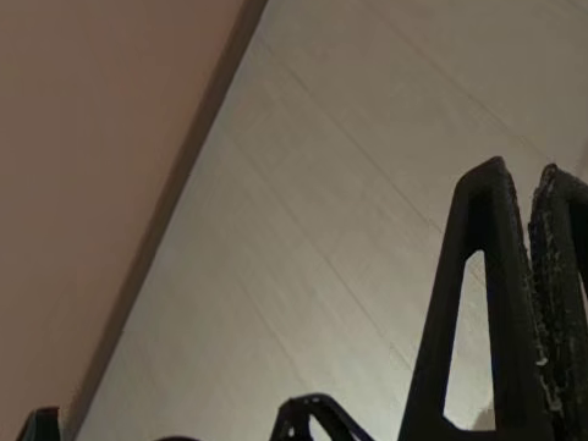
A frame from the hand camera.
Of the spot at pixel (185, 4) and the spot at pixel (133, 282), which lies nearer to the camera? the spot at pixel (185, 4)
Of the spot at pixel (28, 23) and the spot at pixel (235, 406), which has the smaller depth? the spot at pixel (28, 23)
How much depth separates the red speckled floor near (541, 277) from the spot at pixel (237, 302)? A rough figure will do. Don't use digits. can't see any red speckled floor
Locate the floor with one point. (371, 188)
